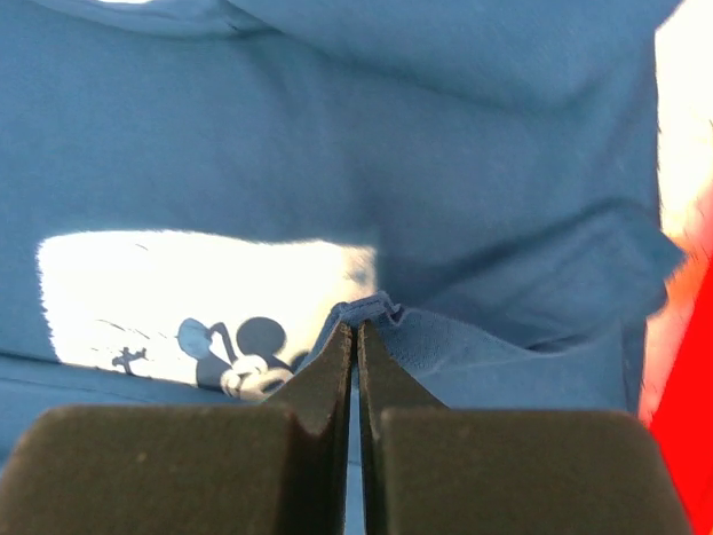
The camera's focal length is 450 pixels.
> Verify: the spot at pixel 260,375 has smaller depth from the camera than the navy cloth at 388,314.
No
